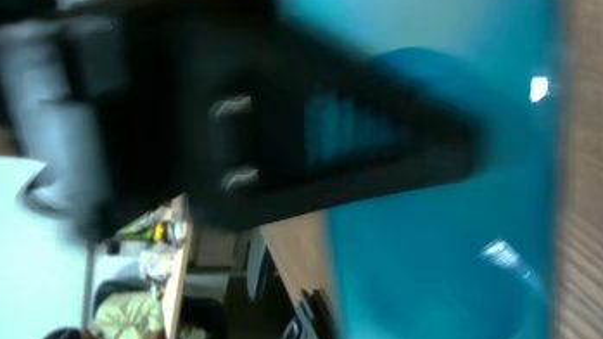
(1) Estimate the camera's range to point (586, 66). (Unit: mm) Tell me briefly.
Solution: Point (586, 66) sits 274 millimeters from the camera.
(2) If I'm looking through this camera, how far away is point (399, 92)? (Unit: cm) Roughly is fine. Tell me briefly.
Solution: From the lens, point (399, 92) is about 12 centimeters away.
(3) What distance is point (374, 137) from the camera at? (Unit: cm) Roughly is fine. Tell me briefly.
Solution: The estimated depth of point (374, 137) from the camera is 13 centimeters.
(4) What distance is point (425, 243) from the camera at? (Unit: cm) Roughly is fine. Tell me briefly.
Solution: In camera coordinates, point (425, 243) has a depth of 15 centimeters.
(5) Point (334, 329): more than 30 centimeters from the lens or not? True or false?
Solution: True
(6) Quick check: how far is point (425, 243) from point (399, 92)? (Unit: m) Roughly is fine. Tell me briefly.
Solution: The segment joining point (425, 243) and point (399, 92) has a length of 0.05 meters.
